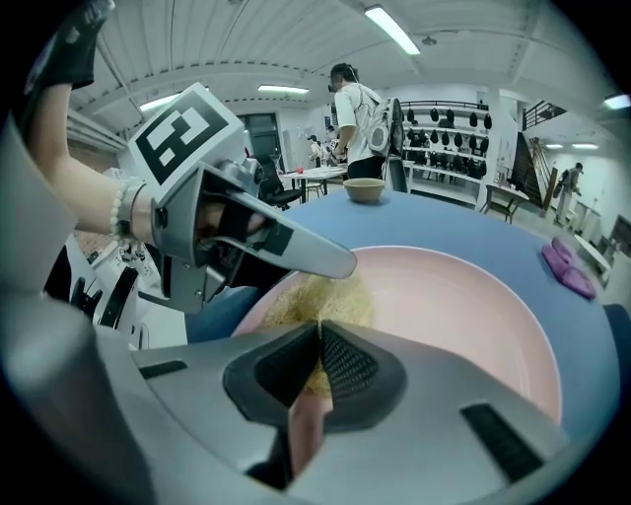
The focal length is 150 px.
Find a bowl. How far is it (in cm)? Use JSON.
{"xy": [367, 189], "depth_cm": 34.0}
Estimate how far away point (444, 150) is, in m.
1.93
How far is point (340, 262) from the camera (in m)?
0.10
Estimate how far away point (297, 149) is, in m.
4.00
